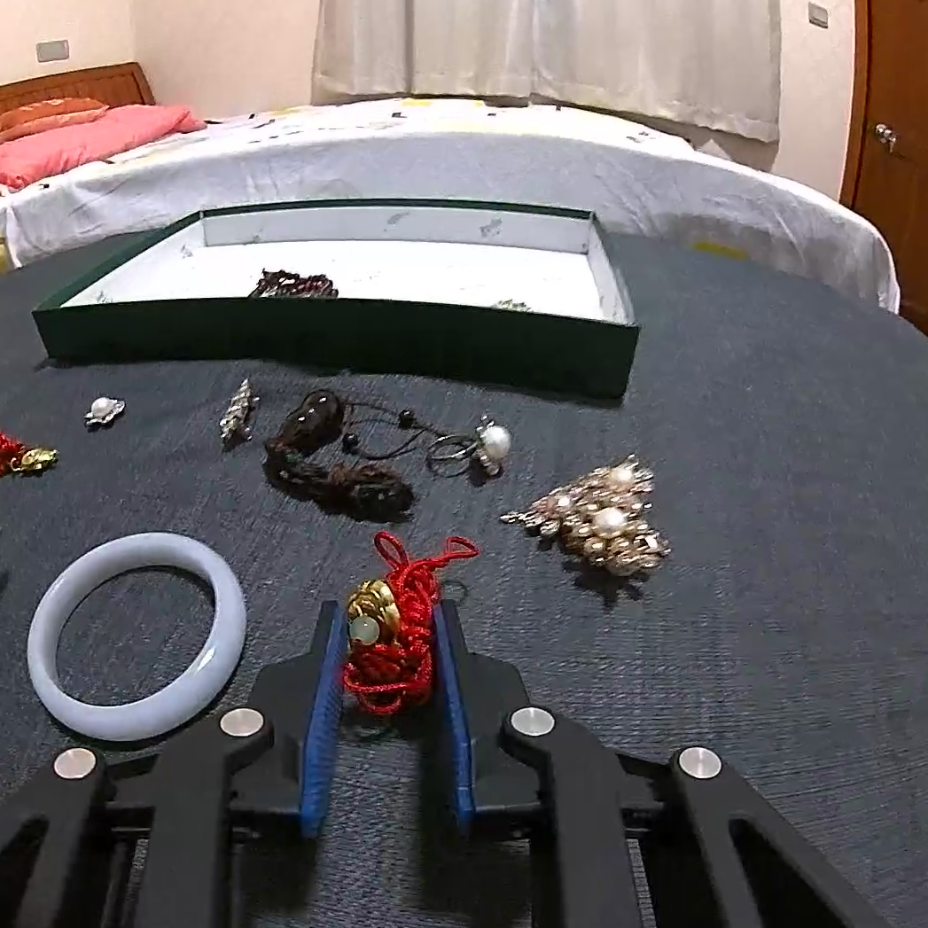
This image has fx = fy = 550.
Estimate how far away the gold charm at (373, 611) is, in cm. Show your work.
True span ≈ 1.4 cm
Edges: (369, 580), (377, 643)
Apparent span = √((377 − 369)² + (643 − 580)²) = 64 px
Depth = focal length × true span / apparent span = 550 × 1.4 / 64 = 12.0 cm
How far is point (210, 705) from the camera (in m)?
0.126
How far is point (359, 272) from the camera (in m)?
0.348
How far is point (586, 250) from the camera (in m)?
0.366
